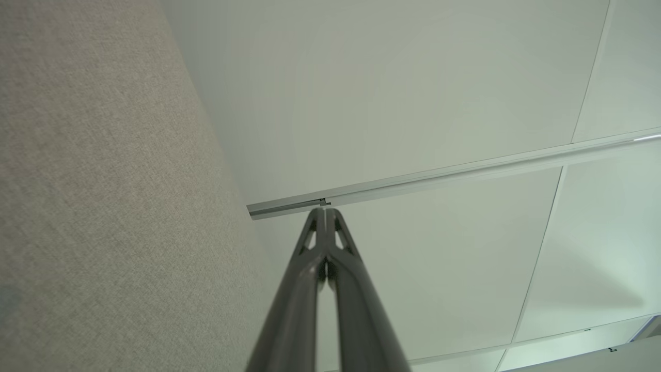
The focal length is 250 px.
the point at (612, 102) z distance from camera - 22.0in
the point at (118, 329) depth estimate - 5.9in
point-to-point distance the point at (281, 98)–the pale wall at pixel (413, 77) - 11.4in
camera-to-pale wall at pixel (413, 77) distance - 21.2in
the point at (418, 113) range from camera - 22.9in
